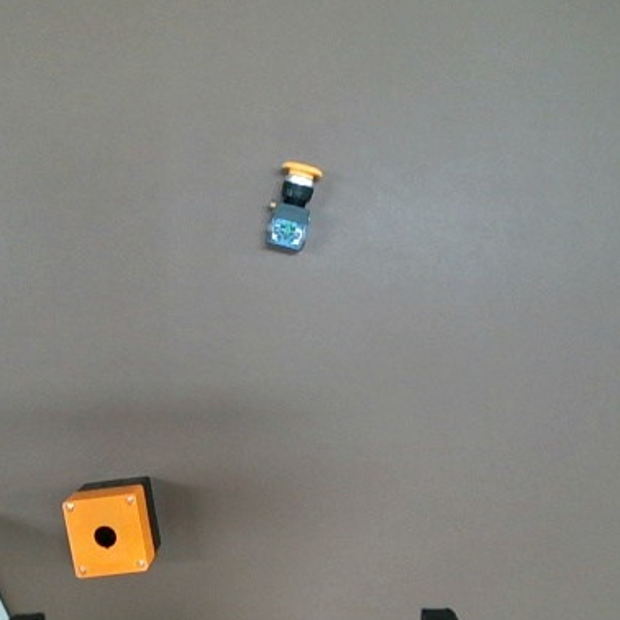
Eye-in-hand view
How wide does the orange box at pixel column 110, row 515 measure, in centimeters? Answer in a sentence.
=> To fit around the orange box at pixel column 110, row 515, the fingers should spread 8.4 cm.
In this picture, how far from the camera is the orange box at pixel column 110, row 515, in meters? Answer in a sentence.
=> From the lens, the orange box at pixel column 110, row 515 is about 0.600 m away.
